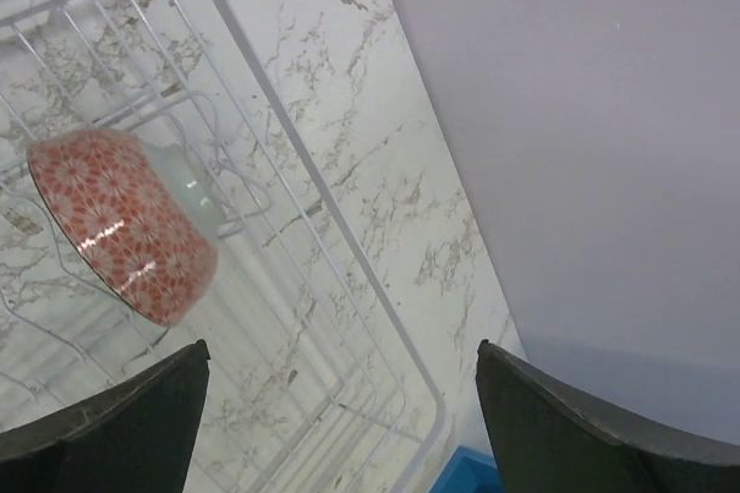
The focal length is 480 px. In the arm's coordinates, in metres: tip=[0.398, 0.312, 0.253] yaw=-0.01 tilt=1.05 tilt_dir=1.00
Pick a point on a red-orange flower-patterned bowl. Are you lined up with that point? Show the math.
Red-orange flower-patterned bowl: pixel (130, 228)
Where the gripper would land if lowered vertically: (169, 321)
Gap right in the picture ≈ -0.024 m
Gap up in the picture ≈ 0.045 m
Picture right, in the arm's axes = (cos(yaw), sin(yaw)) = (cos(-0.01), sin(-0.01)) = (1.000, -0.010)
Picture up, in the arm's axes = (-sin(yaw), cos(yaw)) = (0.010, 1.000)
Move = gap right * picture right + gap up * picture up = -0.024 * (1.000, -0.010) + 0.045 * (0.010, 1.000) = (-0.024, 0.045) m
New position = tip + move = (0.398, 0.312) + (-0.024, 0.045) = (0.374, 0.357) m
Length of the move = sqrt((-0.024)^2 + 0.045^2) = 0.051 m
Lined up (within 0.02 m)? 0.051 >= 0.02, so no
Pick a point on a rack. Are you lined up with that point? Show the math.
Rack: pixel (322, 420)
Where the gripper would land if lowered vertically: (169, 321)
Gap right in the picture ≈ 0.189 m
Gap up in the picture ≈ -0.118 m
Picture right, in the arm's axes = (cos(yaw), sin(yaw)) = (cos(-0.01), sin(-0.01)) = (1.000, -0.010)
Picture up, in the arm's axes = (-sin(yaw), cos(yaw)) = (0.010, 1.000)
Move = gap right * picture right + gap up * picture up = 0.189 * (1.000, -0.010) + (-0.118) * (0.010, 1.000) = (0.188, -0.120) m
New position = tip + move = (0.398, 0.312) + (0.188, -0.120) = (0.586, 0.192) m
Length of the move = sqrt(0.188^2 + (-0.120)^2) = 0.223 m
Lined up (within 0.02 m)? 0.223 >= 0.02, so no
